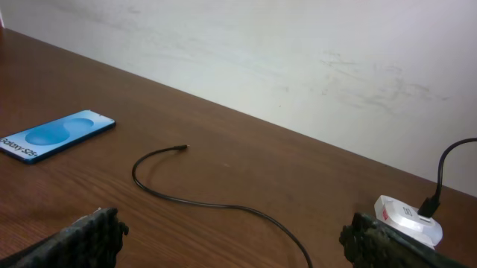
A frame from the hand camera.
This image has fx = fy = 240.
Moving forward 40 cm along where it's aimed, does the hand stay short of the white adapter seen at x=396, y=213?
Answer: No
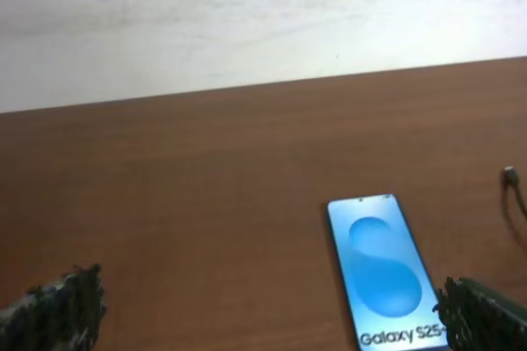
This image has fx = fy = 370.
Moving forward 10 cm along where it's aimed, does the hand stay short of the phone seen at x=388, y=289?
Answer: Yes
